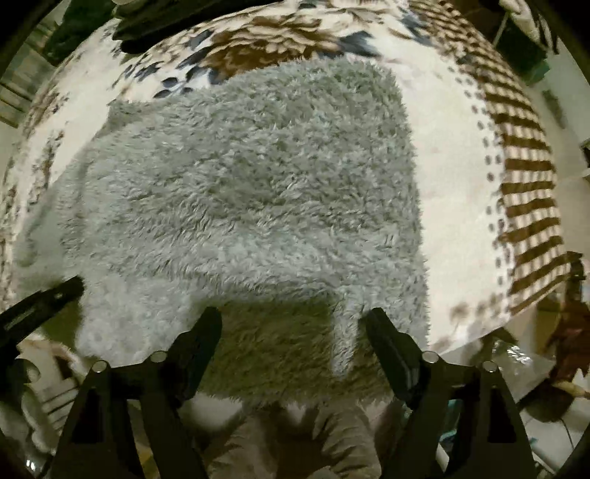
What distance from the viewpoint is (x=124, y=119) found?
0.487 feet

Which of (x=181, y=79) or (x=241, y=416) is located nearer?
(x=181, y=79)

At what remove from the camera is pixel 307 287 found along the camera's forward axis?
0.14 metres

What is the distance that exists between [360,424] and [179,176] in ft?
1.96

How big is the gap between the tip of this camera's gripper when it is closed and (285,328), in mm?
18

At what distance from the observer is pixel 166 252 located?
0.464 ft

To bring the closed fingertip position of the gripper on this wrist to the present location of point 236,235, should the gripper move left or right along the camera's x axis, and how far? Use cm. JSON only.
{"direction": "left", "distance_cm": 3.6}

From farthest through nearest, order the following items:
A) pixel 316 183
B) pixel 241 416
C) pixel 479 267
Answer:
pixel 241 416 > pixel 479 267 > pixel 316 183

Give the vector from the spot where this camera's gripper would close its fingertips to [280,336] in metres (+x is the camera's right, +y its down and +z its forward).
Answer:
(-0.010, 0.020, 0.010)

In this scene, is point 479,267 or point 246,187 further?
point 479,267

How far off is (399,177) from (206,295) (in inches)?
5.90

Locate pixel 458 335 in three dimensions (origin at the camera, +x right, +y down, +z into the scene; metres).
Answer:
(0.179, 0.093, 0.185)

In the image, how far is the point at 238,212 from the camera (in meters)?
0.13

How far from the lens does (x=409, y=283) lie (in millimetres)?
133

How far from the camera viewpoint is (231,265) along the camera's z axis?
0.14 metres

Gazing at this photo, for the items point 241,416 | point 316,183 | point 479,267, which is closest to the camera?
point 316,183

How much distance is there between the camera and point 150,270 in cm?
14.6

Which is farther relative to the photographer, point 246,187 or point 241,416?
point 241,416

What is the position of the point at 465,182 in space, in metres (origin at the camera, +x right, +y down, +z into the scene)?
(0.161, -0.063, 0.161)

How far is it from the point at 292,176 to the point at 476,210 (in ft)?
0.59

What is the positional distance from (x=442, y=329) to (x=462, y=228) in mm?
100

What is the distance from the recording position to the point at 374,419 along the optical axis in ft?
2.05

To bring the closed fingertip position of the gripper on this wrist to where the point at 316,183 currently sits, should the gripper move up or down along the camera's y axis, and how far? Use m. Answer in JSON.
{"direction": "up", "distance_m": 0.074}

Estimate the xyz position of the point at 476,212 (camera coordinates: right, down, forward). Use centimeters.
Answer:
(17.6, -3.6, 16.4)

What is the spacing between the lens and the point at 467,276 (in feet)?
0.56

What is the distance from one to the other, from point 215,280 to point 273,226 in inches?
2.08

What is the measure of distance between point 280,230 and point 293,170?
0.118 feet
